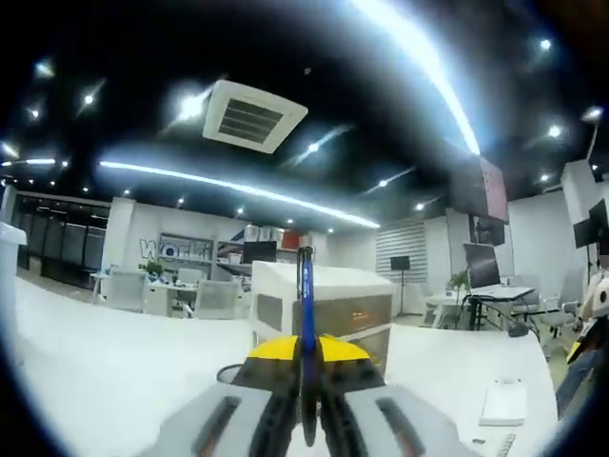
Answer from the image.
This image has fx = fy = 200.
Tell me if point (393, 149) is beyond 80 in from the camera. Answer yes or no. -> Yes.
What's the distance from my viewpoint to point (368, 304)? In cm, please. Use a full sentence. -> Point (368, 304) is at a depth of 30.9 cm.
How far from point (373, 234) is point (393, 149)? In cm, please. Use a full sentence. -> The vector from point (393, 149) to point (373, 234) has a length of 315.4 cm.
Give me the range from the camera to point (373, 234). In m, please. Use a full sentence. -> The camera sees point (373, 234) at a depth of 5.427 m.
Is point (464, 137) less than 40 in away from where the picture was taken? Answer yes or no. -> No.
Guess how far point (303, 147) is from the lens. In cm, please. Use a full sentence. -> The range from the camera to point (303, 147) is 268.6 cm.
